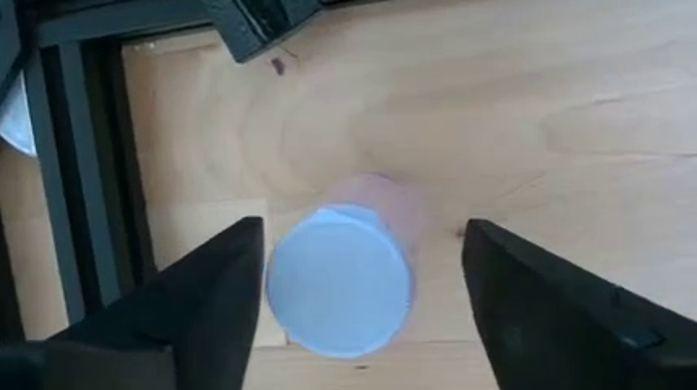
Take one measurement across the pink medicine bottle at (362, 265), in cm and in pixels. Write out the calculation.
Actual size ≈ 2.5 cm
Endpoints: (275, 254), (413, 272)
Size in the image = √((413 - 275)² + (272 - 254)²) = 139 px
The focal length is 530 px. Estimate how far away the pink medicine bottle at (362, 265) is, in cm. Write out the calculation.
Distance = focal length × actual size / size in the image = 530 × 2.5 / 139 = 9.5 cm
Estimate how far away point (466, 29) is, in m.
0.138
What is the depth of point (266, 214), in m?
0.156
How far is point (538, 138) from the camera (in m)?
0.138
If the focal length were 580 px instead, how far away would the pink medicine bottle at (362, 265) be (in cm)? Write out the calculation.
Distance = focal length × actual size / size in the image = 580 × 2.5 / 139 = 10.4 cm
